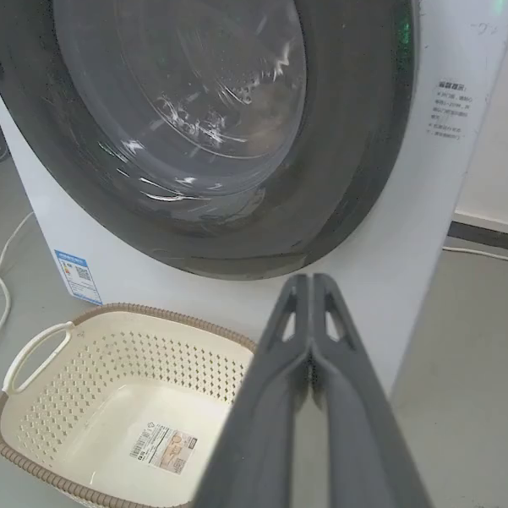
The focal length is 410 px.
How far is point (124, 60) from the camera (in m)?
0.471
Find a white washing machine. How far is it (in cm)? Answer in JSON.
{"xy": [240, 100], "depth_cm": 45.2}
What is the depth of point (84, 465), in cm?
56.0
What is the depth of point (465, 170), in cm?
37.3
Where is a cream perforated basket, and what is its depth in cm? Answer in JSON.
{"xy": [105, 425], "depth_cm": 60.7}
